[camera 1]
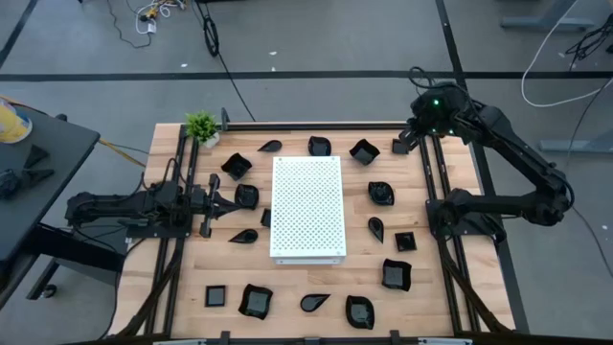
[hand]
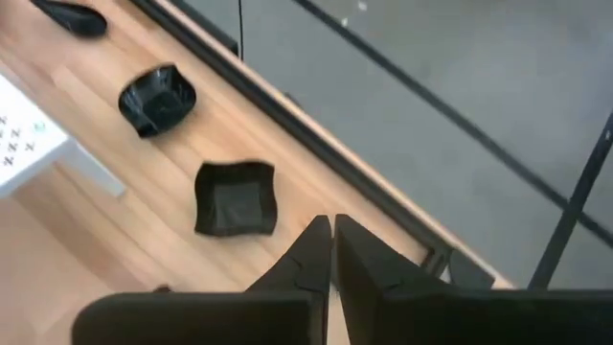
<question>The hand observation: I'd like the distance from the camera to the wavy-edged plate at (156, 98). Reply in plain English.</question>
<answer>The depth is 39.1 cm.</answer>
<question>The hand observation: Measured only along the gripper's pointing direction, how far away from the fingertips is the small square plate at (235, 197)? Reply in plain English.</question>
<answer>25.0 cm more.</answer>
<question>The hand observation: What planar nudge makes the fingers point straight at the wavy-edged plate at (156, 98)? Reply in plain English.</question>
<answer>About 19.9 cm to the left and 0.8 cm up.</answer>
